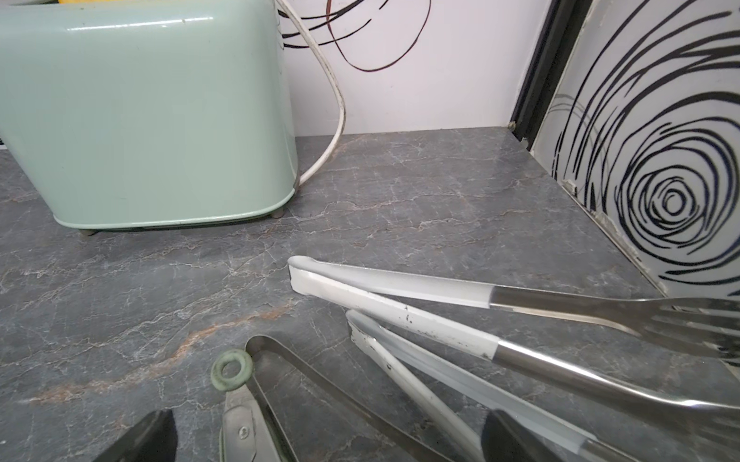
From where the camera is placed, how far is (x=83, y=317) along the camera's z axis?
207 millimetres

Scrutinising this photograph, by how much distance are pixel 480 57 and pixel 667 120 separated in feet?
0.680

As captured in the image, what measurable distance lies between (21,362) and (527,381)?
1.080ft

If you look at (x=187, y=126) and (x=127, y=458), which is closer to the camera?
(x=127, y=458)

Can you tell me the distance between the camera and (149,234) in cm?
27.4

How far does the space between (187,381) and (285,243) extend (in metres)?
0.128

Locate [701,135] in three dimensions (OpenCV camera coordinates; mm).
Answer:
(261, -70, 294)

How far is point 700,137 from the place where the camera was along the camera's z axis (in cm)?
29.5

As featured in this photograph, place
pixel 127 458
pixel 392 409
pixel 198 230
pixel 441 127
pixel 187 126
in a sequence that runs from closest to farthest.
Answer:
pixel 127 458 → pixel 392 409 → pixel 187 126 → pixel 198 230 → pixel 441 127

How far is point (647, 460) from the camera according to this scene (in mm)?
178

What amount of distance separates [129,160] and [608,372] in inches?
13.90

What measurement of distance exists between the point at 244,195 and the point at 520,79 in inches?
15.86

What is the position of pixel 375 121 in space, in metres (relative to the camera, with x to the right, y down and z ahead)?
(0.004, -0.147, 0.469)

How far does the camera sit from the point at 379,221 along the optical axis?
0.306 m

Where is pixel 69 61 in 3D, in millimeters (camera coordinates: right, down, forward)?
(-191, -101, 181)

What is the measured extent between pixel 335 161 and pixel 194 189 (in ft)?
0.581

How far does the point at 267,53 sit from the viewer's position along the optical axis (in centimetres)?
22.2

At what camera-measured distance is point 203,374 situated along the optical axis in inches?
7.34

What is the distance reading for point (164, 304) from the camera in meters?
0.220

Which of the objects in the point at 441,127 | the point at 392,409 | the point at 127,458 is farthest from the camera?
the point at 441,127

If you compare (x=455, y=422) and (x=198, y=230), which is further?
(x=198, y=230)

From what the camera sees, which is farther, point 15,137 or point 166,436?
point 15,137

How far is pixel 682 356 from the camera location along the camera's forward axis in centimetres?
22.4
